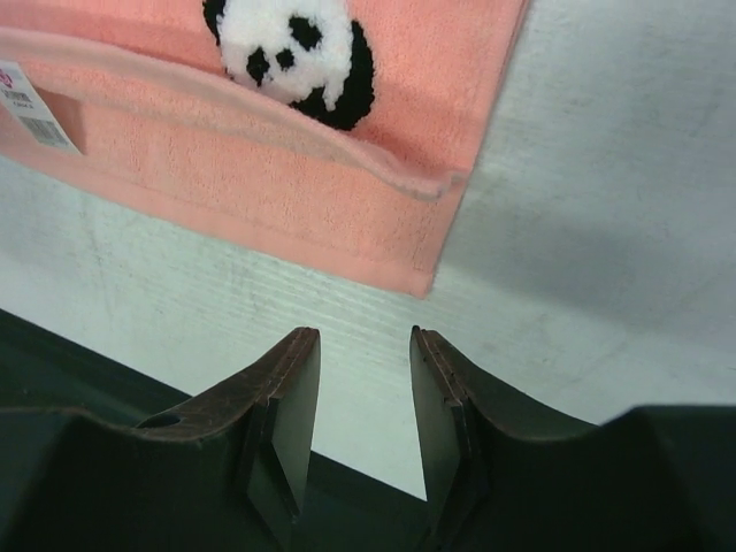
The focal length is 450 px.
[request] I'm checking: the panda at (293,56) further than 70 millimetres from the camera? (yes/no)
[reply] Yes
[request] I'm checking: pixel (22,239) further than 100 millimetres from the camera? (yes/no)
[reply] Yes
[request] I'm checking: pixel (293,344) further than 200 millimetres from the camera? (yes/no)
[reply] No
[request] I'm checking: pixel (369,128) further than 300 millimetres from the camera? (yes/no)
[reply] No
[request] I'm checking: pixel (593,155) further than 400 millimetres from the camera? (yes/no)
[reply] No
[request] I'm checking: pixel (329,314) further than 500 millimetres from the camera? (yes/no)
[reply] No
